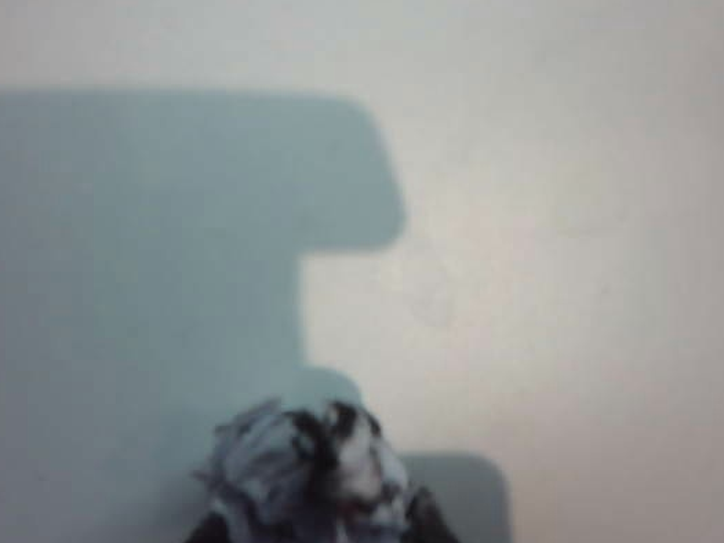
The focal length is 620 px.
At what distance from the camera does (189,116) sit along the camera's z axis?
107mm

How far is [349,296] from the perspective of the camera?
109 mm

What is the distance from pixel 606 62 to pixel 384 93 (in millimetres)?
39

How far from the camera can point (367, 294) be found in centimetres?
10.9

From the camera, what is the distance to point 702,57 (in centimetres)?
10.7

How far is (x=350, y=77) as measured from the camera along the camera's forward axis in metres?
0.107

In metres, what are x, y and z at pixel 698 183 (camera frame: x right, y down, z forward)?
(0.060, -0.016, 0.109)

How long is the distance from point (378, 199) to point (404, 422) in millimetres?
40

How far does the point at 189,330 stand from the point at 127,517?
0.112 feet

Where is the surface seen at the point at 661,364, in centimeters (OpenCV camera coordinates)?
(5.4, 1.7, 11.1)

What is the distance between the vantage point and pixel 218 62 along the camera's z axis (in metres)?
0.106

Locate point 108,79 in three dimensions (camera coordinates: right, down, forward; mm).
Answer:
(-42, -32, 106)

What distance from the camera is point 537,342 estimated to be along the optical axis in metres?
0.110

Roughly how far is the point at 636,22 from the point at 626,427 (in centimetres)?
7.2

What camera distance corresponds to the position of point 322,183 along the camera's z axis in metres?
0.108

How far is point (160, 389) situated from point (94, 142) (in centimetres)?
4.3

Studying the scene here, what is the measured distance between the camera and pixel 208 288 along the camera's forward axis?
0.356 feet
